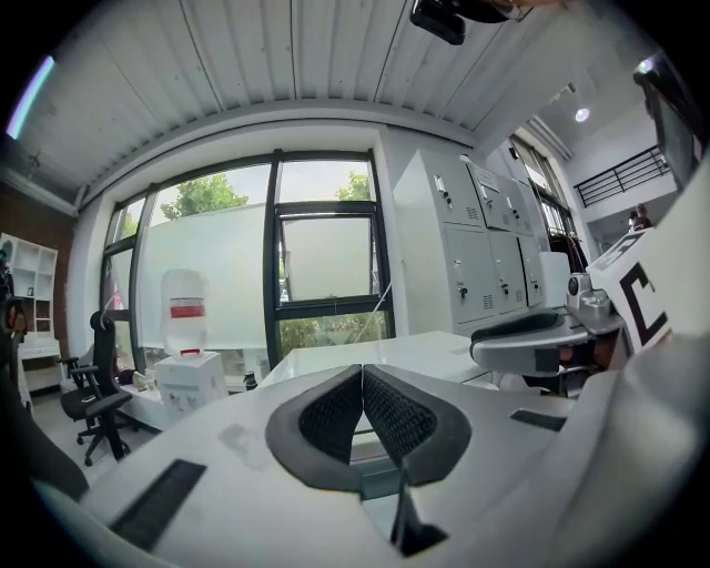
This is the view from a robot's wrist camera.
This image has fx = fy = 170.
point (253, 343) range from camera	1172 millimeters
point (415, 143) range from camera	1265 millimeters
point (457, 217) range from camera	690 millimeters
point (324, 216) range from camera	1378 millimeters
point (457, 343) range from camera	312 millimeters
